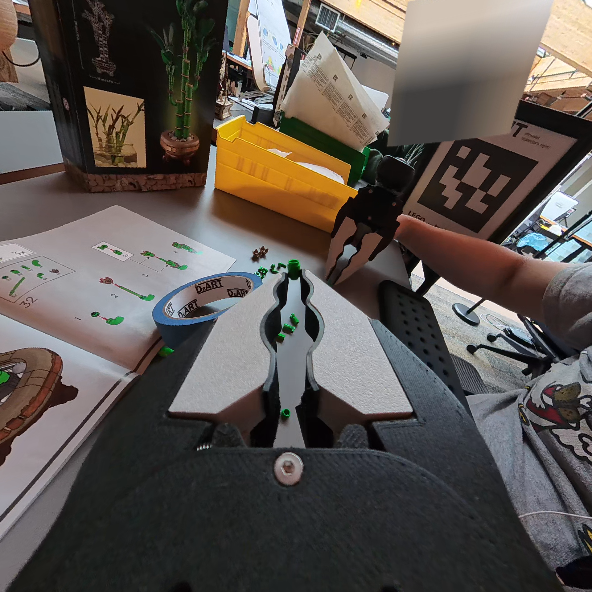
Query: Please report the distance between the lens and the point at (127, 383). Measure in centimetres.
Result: 18 centimetres
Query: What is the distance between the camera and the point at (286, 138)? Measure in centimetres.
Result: 58 centimetres
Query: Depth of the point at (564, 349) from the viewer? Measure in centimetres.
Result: 136 centimetres
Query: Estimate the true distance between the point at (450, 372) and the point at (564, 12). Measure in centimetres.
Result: 683 centimetres
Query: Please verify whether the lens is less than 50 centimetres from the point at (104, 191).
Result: yep
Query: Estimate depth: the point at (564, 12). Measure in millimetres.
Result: 3780 millimetres
